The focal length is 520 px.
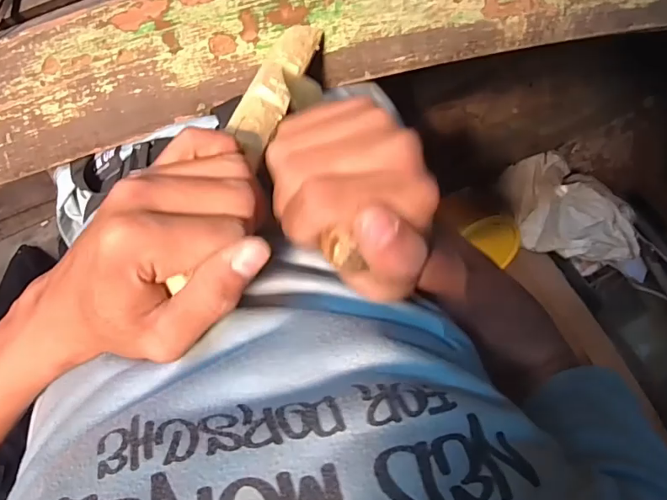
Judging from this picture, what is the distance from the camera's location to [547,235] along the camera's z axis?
1.582m

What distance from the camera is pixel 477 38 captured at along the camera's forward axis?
382 millimetres

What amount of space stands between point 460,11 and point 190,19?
0.669ft

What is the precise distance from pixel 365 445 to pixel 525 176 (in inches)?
61.36

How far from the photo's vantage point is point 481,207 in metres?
1.591

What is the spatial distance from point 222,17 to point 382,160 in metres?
0.188

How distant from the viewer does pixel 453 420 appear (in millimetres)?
191

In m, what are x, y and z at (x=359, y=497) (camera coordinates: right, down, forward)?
(0.011, 0.083, 0.161)

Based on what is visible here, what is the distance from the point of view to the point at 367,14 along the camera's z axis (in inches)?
13.56

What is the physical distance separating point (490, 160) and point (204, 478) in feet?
5.018

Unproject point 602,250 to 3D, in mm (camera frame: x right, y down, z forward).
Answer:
(844, 13, 1469)

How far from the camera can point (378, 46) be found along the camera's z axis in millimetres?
363

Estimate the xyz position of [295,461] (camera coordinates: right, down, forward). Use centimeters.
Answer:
(-1.1, 7.3, 16.9)

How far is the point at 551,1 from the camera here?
37.7 centimetres

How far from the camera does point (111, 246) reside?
0.180 meters

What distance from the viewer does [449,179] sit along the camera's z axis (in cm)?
152.4
